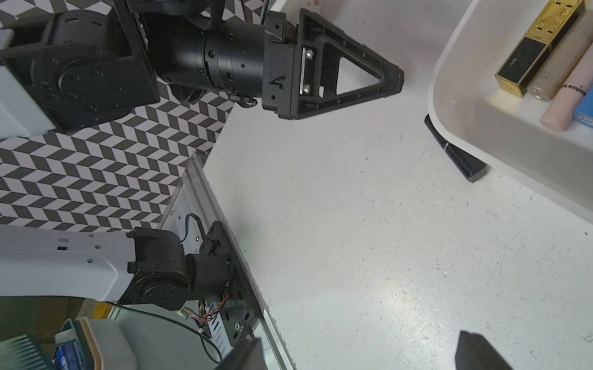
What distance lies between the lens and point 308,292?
1.211ft

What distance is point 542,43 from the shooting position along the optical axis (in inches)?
8.30

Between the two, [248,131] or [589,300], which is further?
[248,131]

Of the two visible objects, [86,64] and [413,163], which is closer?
[86,64]

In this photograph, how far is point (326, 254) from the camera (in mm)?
361

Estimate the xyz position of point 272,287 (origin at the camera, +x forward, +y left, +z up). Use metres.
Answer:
(0.417, 0.028, -0.129)

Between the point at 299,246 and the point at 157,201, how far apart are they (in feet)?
1.467

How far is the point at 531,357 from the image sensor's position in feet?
0.652

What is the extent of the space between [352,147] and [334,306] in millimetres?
174

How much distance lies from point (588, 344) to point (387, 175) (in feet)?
0.665

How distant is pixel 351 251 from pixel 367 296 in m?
0.048

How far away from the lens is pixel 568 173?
7.85 inches

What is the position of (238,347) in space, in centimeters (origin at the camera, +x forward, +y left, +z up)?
(8.8, 1.5, -4.2)

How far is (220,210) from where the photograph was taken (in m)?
0.558

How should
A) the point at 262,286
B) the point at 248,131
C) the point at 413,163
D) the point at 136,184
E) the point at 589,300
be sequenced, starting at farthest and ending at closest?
the point at 136,184, the point at 248,131, the point at 262,286, the point at 413,163, the point at 589,300

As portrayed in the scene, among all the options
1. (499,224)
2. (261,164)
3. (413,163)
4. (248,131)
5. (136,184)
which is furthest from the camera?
(136,184)

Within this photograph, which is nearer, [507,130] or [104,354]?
[507,130]

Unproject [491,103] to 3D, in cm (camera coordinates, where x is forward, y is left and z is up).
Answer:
(25.0, -17.9, 6.9)

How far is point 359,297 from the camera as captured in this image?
317 millimetres

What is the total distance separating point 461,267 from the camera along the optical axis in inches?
9.67

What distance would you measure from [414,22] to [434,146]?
0.499ft

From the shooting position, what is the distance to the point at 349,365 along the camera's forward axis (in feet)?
1.017

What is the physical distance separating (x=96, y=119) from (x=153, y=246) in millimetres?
219
